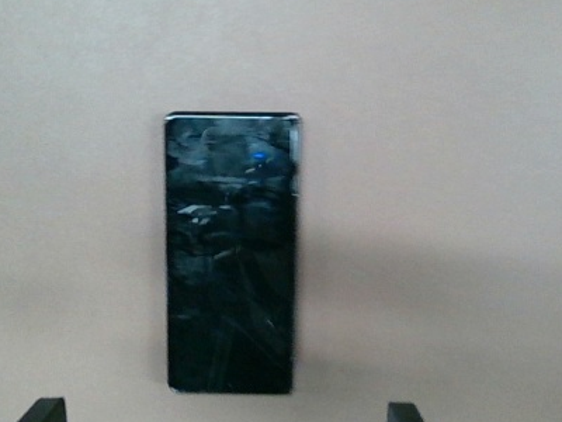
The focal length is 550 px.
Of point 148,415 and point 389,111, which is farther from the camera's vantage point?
point 148,415

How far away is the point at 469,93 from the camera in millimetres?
296

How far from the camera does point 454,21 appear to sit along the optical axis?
0.290m

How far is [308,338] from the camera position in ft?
1.028

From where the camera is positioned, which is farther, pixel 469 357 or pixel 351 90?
pixel 469 357

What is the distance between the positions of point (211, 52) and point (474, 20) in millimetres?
140

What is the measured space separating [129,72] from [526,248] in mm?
240

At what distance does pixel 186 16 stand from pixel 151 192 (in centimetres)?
9.5

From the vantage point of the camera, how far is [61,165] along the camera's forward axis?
292mm

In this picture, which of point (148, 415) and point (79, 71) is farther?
point (148, 415)

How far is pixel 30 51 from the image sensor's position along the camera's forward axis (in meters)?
0.282

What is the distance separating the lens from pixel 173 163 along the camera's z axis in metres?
0.281

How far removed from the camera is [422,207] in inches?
12.00

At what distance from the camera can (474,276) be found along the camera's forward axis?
1.026 ft

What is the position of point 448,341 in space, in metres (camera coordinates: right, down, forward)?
(0.098, 0.076, 0.318)

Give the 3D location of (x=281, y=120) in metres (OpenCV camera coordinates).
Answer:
(0.000, -0.047, 0.282)

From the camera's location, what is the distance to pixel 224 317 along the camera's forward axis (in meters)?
0.296

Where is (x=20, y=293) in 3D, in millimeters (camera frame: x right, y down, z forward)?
(-147, 46, 301)

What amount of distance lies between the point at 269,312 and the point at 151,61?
0.149m

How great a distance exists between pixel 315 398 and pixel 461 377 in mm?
87

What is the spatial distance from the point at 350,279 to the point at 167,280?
0.102 m
